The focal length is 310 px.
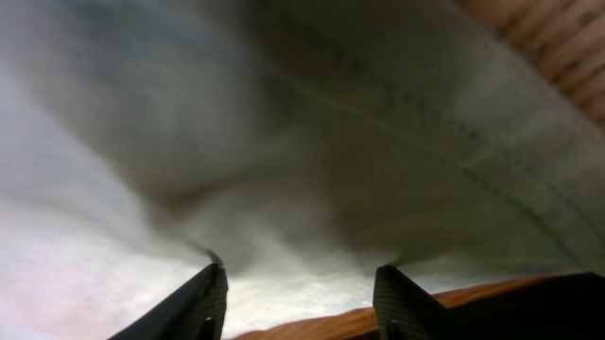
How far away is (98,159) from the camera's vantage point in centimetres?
6.7

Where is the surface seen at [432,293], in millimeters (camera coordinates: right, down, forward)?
(49, 46, 112)

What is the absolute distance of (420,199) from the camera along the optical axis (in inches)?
2.90

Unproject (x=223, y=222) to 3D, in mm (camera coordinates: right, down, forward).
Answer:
(-21, 15, 84)

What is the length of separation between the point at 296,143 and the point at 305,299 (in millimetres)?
86

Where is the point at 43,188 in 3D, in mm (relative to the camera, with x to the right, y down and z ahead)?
(-63, 5, 75)

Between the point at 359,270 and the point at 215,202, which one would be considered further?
the point at 359,270

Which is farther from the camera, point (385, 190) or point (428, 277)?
point (428, 277)

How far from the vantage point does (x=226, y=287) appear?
98 millimetres

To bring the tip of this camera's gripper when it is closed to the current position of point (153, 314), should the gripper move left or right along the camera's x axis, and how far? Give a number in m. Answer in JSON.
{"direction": "left", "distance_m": 0.029}

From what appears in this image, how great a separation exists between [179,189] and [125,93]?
0.03 meters

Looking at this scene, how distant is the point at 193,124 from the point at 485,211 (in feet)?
0.23

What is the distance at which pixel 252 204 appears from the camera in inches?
3.04

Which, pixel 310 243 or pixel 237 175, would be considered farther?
pixel 310 243

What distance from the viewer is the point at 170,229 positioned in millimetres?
88

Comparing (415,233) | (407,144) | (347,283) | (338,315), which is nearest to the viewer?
(407,144)

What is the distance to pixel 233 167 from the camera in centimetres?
6.8

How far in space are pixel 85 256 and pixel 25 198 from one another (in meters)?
0.03

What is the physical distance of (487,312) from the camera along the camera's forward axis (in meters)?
0.10

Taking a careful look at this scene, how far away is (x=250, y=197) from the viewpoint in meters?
0.07

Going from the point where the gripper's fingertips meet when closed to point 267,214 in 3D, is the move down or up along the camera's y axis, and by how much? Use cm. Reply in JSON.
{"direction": "up", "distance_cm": 2.3}

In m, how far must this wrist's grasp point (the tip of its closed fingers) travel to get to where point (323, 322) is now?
0.07

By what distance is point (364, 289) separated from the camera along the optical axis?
114mm

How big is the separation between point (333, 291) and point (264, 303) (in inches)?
1.31

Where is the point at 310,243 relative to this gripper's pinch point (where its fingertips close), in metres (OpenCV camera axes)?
(0.003, -0.013, -0.005)

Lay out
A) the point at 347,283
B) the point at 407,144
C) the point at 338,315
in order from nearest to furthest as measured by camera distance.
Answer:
the point at 407,144 < the point at 347,283 < the point at 338,315

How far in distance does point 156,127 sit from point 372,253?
0.07 meters
